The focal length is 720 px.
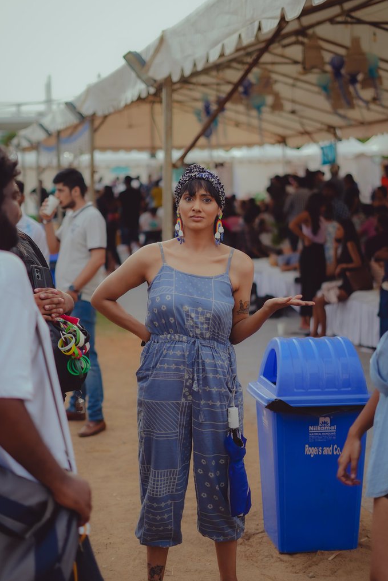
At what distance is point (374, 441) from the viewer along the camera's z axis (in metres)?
2.11

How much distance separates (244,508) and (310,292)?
6369mm

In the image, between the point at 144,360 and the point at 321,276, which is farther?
the point at 321,276

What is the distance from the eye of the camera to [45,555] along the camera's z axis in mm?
1625

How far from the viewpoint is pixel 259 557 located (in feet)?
12.1

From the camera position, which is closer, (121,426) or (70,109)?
(121,426)

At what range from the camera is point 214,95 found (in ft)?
41.2

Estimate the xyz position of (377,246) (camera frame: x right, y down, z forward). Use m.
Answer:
(2.25, -0.53, 8.80)

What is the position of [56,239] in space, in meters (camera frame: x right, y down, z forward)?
(-1.30, -0.48, 6.79)

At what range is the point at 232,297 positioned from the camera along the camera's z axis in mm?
3223

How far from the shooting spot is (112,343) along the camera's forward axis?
9875 millimetres

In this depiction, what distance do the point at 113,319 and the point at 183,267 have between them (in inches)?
17.8

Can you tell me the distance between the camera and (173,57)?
633 cm

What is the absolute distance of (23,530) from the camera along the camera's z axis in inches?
63.5

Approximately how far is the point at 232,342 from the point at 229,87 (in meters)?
9.16

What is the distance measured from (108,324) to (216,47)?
665 centimetres

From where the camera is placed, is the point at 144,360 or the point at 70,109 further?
the point at 70,109

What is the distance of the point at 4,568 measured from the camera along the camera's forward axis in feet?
5.25

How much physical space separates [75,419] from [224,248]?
3439mm

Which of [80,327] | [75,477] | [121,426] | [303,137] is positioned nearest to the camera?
[75,477]

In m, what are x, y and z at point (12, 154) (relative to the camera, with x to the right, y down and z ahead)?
(-0.49, -0.37, 1.92)

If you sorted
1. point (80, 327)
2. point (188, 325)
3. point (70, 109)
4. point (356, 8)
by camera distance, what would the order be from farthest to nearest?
point (70, 109) > point (356, 8) > point (188, 325) > point (80, 327)

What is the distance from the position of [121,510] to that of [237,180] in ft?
84.9
